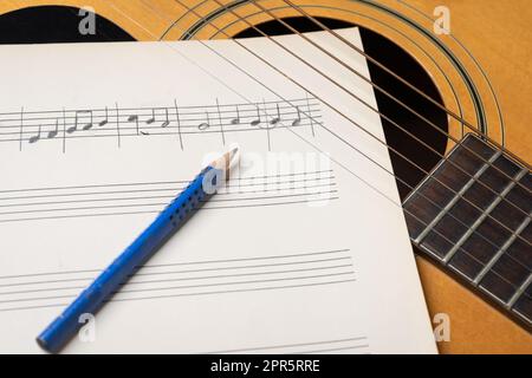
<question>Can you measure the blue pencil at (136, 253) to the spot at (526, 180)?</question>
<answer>Somewhere around 0.205 m.</answer>
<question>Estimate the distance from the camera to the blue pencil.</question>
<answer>0.482 m from the camera.</answer>
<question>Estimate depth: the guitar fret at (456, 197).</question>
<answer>Roughly 0.510 m.</answer>
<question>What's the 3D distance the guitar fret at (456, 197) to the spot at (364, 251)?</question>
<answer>Around 0.057 m.</answer>
